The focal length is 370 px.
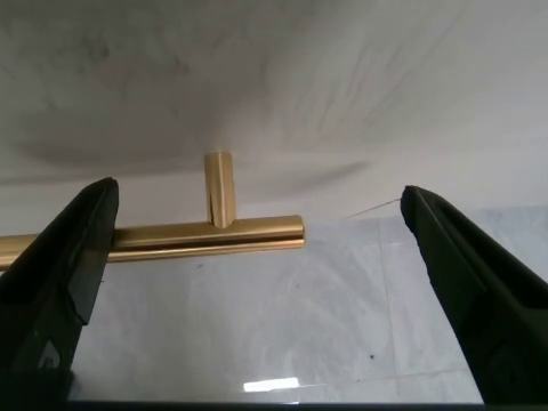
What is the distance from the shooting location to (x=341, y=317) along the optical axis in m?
0.562

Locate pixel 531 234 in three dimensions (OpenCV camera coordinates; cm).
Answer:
(40.2, 4.6, 63.1)

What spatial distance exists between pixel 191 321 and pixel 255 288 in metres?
0.103

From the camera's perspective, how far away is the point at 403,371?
1.845 feet

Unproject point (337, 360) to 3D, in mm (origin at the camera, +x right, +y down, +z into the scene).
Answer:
(89, 223, 550)

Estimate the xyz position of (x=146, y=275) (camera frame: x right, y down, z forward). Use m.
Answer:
(-0.184, 0.101, 0.523)

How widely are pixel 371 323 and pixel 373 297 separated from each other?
38 mm

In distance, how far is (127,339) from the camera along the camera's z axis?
1.662 feet

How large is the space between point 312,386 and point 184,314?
20.8 cm

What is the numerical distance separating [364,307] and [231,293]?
19.9cm

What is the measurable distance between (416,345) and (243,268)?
0.277m

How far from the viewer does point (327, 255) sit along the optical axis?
1.873 ft

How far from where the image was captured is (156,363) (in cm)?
50.9

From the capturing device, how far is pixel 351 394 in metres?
0.544

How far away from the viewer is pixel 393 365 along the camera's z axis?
1.842 ft

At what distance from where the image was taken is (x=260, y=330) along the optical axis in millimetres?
539

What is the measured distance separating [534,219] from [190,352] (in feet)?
1.886

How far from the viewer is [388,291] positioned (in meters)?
0.579
